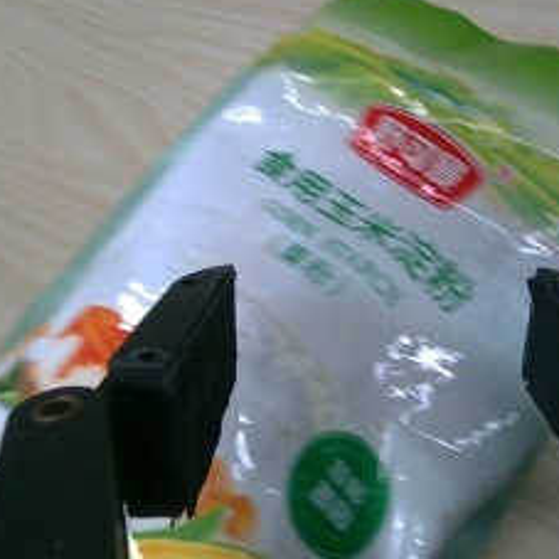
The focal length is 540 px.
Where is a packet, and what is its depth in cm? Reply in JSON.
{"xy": [419, 158], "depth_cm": 14.8}
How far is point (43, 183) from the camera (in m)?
0.206
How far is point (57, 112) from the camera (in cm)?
21.8
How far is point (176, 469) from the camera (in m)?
0.068
